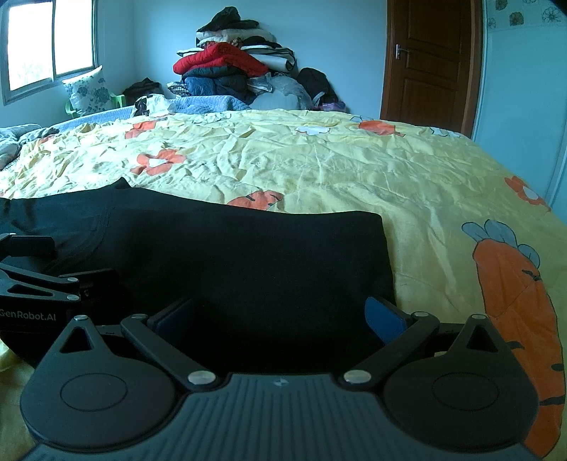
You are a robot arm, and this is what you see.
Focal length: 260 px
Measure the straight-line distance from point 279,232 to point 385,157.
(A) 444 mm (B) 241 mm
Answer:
(B)
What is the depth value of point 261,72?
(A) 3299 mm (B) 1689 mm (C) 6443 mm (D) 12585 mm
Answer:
(B)
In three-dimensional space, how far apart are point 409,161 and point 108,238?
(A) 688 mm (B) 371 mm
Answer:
(B)
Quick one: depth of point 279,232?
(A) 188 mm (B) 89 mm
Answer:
(A)
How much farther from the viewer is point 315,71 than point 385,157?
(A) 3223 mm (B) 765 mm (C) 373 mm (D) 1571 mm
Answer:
(D)
